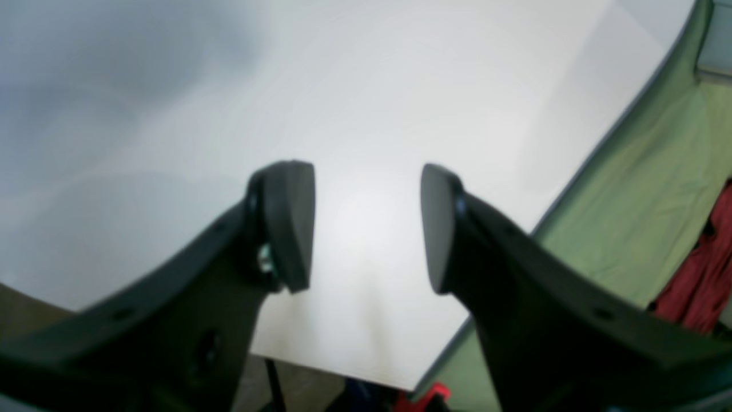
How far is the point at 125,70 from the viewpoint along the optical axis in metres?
0.135

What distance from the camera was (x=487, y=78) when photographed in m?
0.219

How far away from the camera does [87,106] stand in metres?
0.134

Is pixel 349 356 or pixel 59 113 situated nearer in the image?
pixel 59 113

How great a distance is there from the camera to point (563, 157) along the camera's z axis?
284 millimetres

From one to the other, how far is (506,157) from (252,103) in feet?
0.640

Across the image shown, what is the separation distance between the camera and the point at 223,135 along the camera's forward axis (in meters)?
0.161

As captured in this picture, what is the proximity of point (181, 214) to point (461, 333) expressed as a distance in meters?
0.264

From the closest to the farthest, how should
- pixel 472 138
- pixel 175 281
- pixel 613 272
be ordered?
pixel 175 281 < pixel 472 138 < pixel 613 272

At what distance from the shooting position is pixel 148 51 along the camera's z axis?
0.447 feet

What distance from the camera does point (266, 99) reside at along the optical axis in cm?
16.4

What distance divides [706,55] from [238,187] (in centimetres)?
47.9

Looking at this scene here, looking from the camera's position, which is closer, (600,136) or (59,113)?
(59,113)

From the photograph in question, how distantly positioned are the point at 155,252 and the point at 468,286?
16.1 centimetres

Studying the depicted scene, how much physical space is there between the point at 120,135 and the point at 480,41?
212 millimetres

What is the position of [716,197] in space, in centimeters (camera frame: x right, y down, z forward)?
(53.8, -1.4, 47.4)

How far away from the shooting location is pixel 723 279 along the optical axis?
61.8 cm

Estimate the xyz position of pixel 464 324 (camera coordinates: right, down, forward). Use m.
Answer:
(0.094, 0.114, 0.304)

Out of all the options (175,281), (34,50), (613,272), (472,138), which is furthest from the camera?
(613,272)

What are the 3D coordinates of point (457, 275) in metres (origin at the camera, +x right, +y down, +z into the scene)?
(0.025, 0.019, 0.089)

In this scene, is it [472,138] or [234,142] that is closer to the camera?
[234,142]

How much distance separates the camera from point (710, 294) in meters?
0.609
